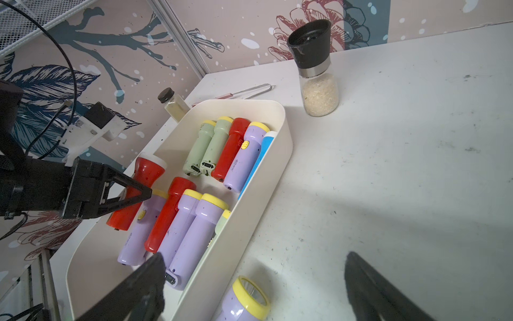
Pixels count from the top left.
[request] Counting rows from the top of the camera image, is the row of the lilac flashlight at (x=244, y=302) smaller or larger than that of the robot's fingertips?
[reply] larger
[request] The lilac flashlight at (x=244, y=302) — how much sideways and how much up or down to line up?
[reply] left by 1.1 cm, down by 11.1 cm
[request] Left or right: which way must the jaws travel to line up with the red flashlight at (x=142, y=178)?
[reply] left
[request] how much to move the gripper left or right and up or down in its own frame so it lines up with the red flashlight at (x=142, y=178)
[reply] left by 18.5 cm, down by 7.0 cm
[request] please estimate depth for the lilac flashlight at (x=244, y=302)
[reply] around 17.8 cm
